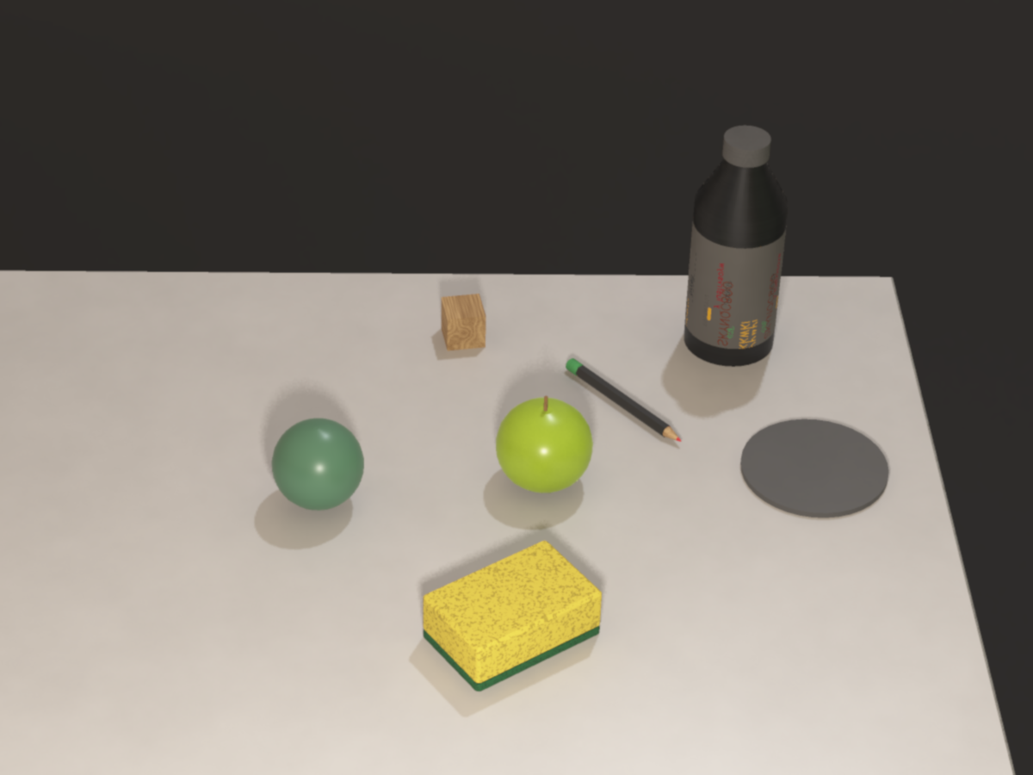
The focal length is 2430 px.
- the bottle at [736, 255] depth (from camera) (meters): 1.57
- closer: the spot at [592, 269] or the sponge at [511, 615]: sponge at [511, 615]
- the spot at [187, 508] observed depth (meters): 1.50
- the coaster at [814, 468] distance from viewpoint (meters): 1.54
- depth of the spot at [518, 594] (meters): 1.40
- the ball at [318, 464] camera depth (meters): 1.46
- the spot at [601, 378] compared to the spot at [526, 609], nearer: spot at [526, 609]
